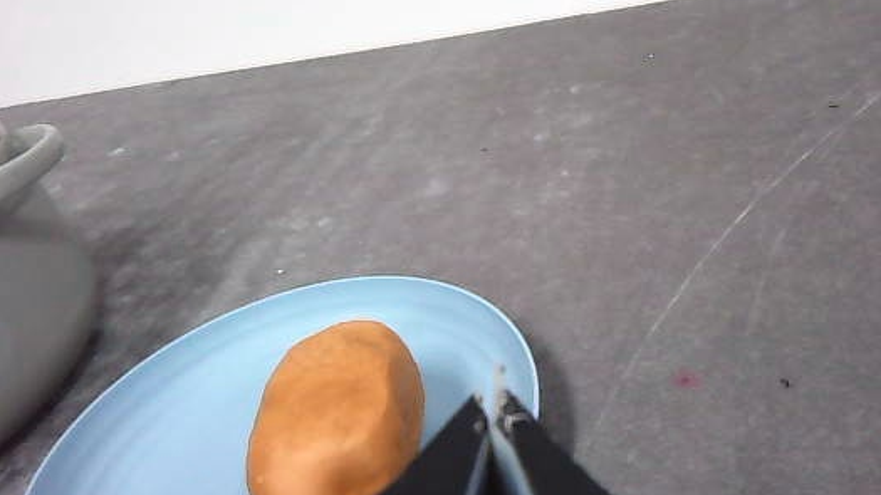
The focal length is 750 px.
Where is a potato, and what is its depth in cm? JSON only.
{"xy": [338, 428], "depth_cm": 23.9}
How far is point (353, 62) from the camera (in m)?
0.770
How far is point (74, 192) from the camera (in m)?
0.624
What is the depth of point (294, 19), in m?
0.798
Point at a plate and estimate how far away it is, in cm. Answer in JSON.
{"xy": [143, 453], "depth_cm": 32.3}
